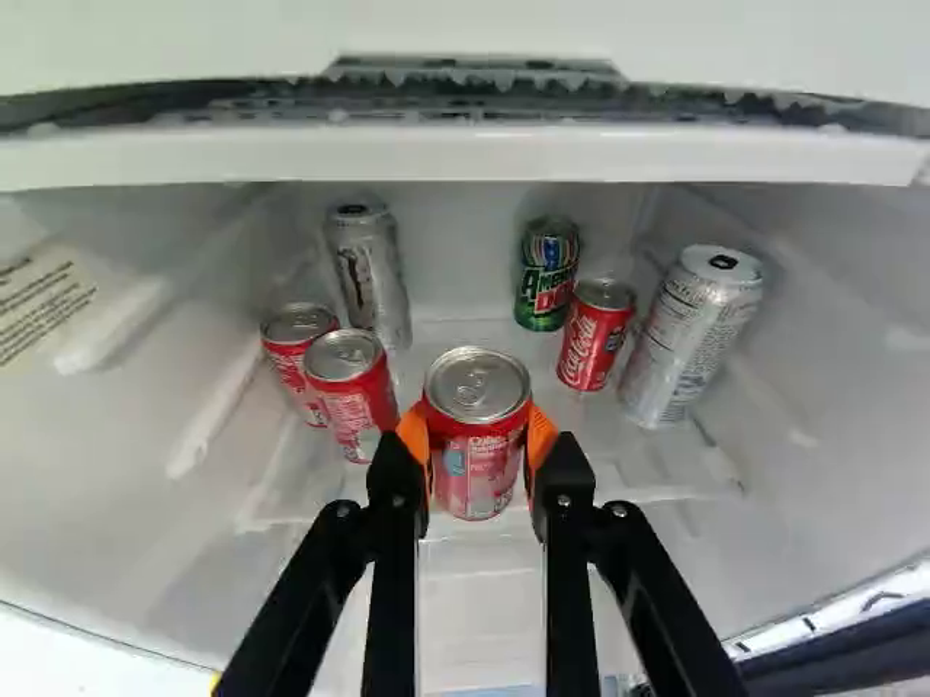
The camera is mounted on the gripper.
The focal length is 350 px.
length of the small red can at pixel (596, 337) (millimeters) = 119
camera depth of the tall silver can at pixel (372, 283) (millimeters) = 325
the small red can at pixel (596, 337) distance to camera (millimeters) = 330
estimated width of the small red can at pixel (596, 337) (millimeters) = 57
shallower of the large silver can at pixel (689, 340) and the upright drink can at pixel (477, 455) = upright drink can
range to the green can at pixel (547, 276) (millimeters) = 388
